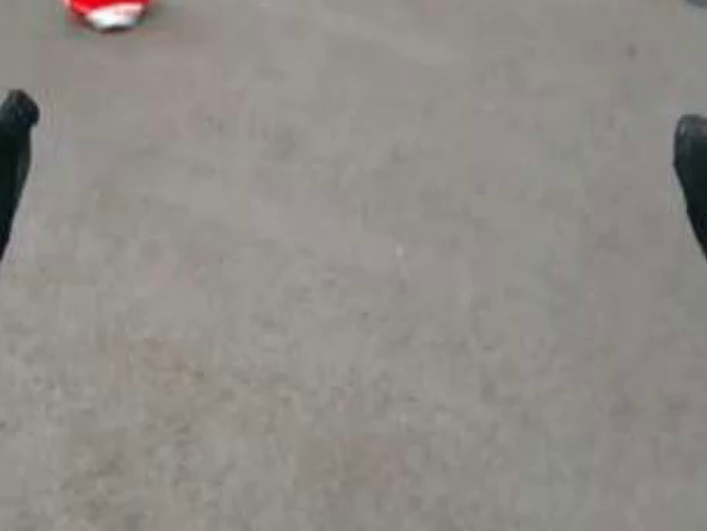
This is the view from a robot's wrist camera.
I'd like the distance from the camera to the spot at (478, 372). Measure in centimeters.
58.7 centimeters.

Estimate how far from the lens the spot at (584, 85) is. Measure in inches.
37.2 inches.

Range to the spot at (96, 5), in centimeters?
92.2 centimeters.

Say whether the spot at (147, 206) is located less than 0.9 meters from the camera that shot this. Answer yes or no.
Yes.

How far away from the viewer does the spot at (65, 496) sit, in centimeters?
47.0 centimeters.

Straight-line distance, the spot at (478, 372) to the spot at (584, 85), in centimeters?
46.6 centimeters.

